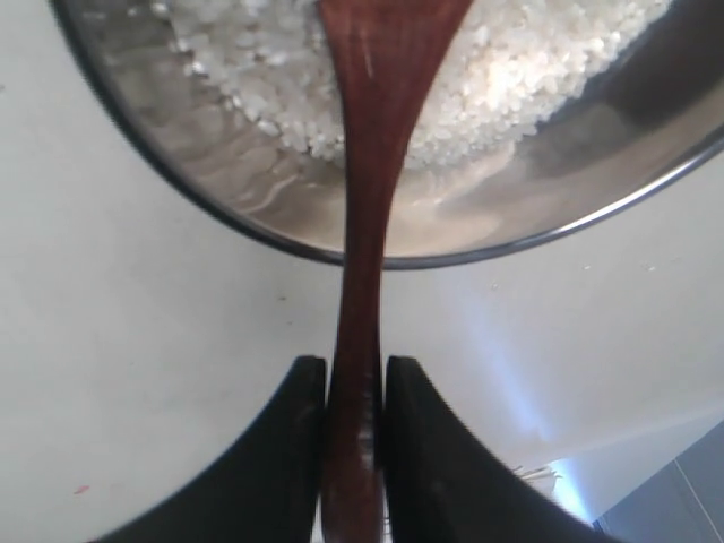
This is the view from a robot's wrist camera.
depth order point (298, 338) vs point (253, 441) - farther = Point (298, 338)
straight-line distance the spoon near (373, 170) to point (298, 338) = 188 millimetres
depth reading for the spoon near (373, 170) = 95 millimetres
